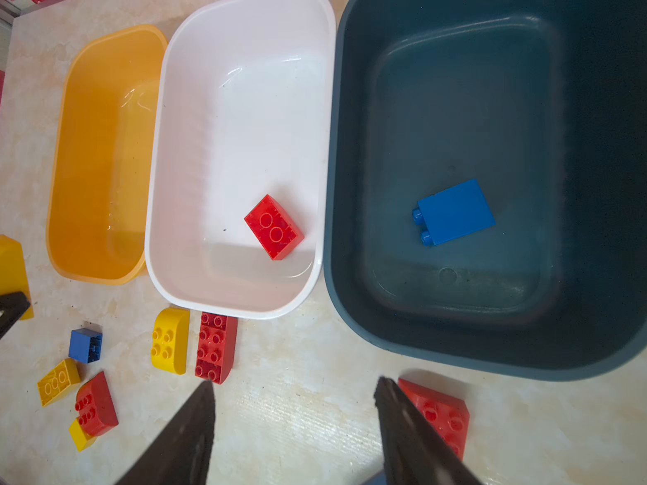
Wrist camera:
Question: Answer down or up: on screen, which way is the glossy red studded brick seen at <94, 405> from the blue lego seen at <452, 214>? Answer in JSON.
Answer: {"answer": "down"}

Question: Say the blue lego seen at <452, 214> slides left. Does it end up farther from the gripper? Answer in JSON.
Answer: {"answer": false}

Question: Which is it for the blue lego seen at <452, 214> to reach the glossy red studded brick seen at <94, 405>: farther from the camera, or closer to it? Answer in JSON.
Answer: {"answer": "farther"}

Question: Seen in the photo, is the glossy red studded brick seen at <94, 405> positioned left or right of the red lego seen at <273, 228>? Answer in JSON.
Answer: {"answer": "left"}

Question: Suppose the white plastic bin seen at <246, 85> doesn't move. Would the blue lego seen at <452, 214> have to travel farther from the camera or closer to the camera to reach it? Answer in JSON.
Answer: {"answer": "farther"}

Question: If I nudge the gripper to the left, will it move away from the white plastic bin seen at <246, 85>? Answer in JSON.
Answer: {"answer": false}

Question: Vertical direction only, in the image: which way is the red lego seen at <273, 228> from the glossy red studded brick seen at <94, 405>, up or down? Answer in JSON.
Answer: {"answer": "up"}

